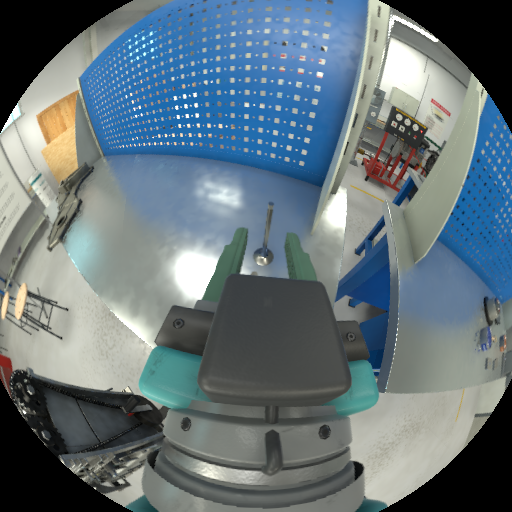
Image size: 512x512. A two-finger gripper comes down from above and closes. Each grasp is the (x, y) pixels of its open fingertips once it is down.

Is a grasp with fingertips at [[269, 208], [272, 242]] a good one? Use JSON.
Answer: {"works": true}

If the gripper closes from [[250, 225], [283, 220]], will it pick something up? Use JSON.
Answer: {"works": true}

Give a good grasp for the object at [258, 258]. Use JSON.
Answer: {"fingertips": [[255, 222], [280, 225]]}

